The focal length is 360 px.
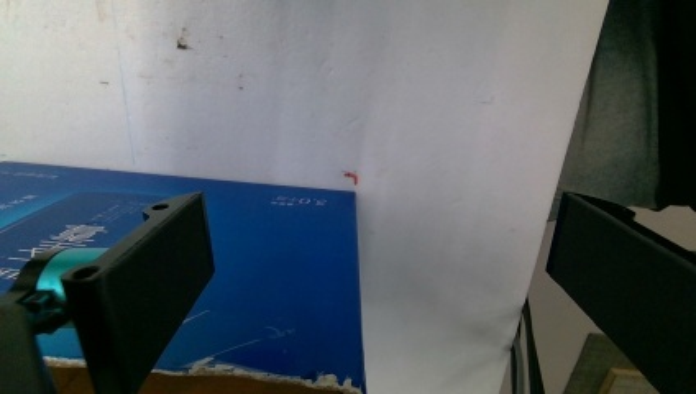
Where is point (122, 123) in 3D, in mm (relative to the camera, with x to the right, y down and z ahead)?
(-150, -49, 235)

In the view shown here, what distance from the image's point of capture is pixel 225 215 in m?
0.194

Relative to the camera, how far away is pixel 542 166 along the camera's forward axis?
0.245 meters

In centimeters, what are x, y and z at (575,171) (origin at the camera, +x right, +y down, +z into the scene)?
(22.4, -2.5, 34.9)

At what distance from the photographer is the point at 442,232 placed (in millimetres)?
261

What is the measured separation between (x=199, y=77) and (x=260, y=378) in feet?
0.633

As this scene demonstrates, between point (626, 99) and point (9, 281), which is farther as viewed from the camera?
point (626, 99)

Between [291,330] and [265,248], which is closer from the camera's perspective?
[291,330]

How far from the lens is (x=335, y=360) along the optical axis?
4.15 inches

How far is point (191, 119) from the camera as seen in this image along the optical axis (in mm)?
234

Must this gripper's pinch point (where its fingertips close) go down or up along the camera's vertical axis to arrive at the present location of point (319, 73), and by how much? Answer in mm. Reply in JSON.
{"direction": "up", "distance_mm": 86}

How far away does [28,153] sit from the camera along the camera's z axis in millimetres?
242

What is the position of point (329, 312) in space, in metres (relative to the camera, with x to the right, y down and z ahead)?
(-0.007, 0.041, 0.126)

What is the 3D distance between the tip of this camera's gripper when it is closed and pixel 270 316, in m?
0.050

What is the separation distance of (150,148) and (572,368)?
1.278 metres

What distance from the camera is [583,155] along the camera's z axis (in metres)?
0.345

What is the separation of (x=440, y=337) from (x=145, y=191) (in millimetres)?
243

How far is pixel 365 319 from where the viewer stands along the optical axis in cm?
28.5

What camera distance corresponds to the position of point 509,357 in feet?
0.976

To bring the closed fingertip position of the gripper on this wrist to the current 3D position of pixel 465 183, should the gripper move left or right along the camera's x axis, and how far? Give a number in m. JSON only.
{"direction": "right", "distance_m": 0.072}

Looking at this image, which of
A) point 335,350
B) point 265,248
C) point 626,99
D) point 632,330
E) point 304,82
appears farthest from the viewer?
point 626,99

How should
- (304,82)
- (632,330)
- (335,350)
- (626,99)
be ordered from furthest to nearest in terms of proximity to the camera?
(626,99)
(304,82)
(335,350)
(632,330)

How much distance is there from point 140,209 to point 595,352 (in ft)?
4.215

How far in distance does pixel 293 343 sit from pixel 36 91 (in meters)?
0.247

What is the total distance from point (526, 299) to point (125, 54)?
335 mm

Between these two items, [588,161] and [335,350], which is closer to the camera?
[335,350]

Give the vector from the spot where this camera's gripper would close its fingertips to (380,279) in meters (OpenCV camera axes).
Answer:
(0.015, 0.056, 0.160)
